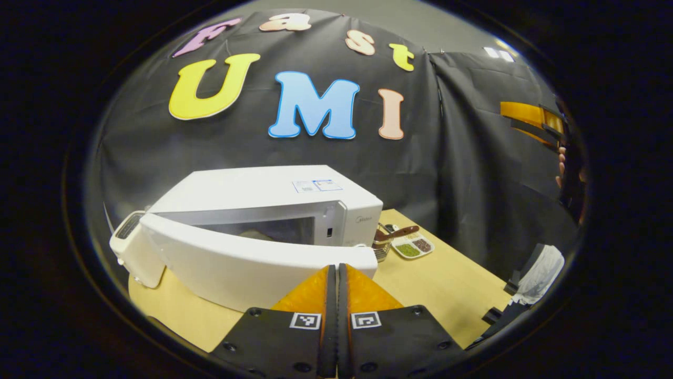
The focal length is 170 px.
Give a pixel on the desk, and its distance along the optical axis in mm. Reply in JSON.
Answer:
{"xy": [447, 284], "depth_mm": 364}

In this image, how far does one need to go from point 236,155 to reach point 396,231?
1.935 feet

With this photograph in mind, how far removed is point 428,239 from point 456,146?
0.629m

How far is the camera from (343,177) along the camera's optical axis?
424 mm

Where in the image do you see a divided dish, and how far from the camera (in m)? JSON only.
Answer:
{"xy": [413, 246], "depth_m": 0.549}

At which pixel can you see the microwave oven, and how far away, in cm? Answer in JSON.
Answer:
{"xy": [263, 205], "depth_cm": 24.2}

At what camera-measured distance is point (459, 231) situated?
2.586 ft

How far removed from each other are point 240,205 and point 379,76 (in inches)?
34.31

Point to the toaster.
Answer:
(126, 245)

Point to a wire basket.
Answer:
(381,248)

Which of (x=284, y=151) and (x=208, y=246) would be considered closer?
(x=208, y=246)

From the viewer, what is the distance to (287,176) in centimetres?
40.6

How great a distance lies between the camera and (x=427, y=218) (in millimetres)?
943

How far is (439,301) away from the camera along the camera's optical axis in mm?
305

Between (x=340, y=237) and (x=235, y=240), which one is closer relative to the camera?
(x=235, y=240)

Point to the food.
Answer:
[252,234]

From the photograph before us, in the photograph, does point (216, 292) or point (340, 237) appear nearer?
point (216, 292)

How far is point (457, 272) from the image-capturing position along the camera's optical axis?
40.6 centimetres

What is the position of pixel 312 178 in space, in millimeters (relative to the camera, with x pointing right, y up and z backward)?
(-58, 41, -402)

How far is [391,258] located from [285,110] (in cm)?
70.4

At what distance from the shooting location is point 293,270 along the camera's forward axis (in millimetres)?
132

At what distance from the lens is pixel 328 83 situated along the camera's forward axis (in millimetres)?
556

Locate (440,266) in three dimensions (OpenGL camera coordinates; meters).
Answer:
(0.364, -0.289, -0.451)
